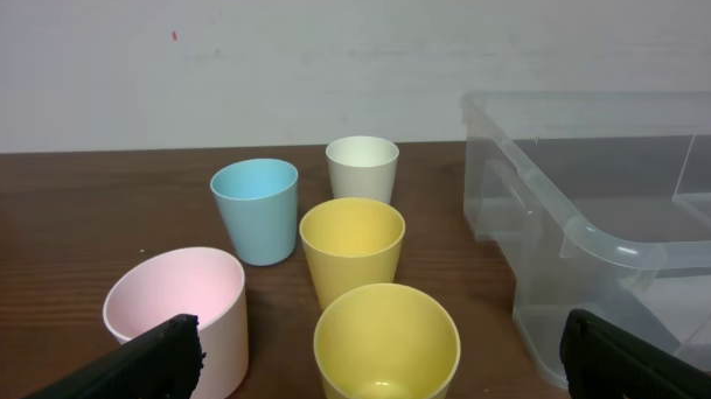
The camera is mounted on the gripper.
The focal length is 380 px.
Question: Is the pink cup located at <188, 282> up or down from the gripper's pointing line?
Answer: down

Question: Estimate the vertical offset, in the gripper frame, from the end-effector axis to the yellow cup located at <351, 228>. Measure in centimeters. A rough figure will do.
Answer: down: 9 cm

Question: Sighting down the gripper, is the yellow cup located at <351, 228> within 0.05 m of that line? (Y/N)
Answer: N

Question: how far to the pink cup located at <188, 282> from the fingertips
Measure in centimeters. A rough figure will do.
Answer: 21 cm

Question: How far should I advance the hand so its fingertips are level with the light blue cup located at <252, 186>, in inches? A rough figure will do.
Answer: 10 in

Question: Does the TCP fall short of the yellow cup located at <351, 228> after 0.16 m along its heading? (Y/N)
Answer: Y

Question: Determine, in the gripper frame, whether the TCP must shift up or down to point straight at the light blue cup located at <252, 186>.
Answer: down

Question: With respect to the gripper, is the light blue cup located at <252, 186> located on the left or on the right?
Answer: left

